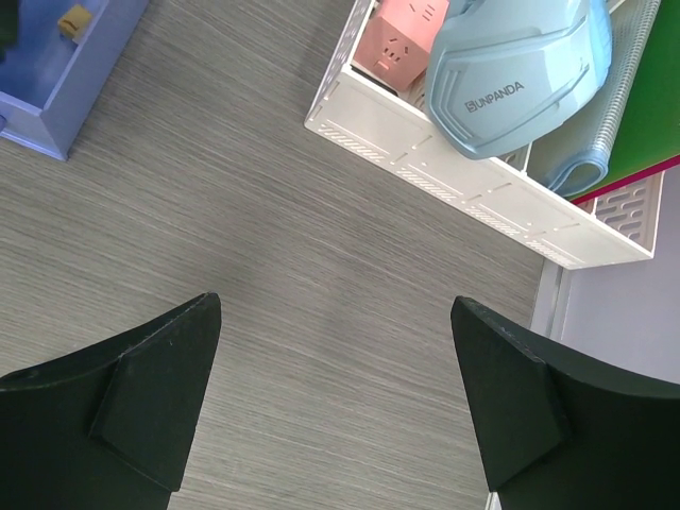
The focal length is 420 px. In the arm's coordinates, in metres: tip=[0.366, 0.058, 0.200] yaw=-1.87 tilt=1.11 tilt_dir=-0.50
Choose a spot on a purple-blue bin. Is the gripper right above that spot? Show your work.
Purple-blue bin: at (46, 121)
Spot straight below the gripper: (248, 322)
Offset right in the picture: about -0.128 m
Offset up in the picture: about 0.106 m
Picture right, in the arm's axes = (cos(yaw), sin(yaw)) = (cos(-1.87), sin(-1.87)) = (-0.295, -0.956)
Picture up, in the arm's axes = (-sin(yaw), cos(yaw)) = (0.956, -0.295)
Move = offset right * picture right + offset up * picture up = -0.128 * (-0.295, -0.956) + 0.106 * (0.956, -0.295) = (0.139, 0.091) m
Goal = tip + move = (0.366, 0.058) + (0.139, 0.091) = (0.505, 0.149) m
Distance to move = sqrt(0.139^2 + 0.091^2) = 0.166 m
Lined up (within 0.02 m)? 0.166 >= 0.02, so no
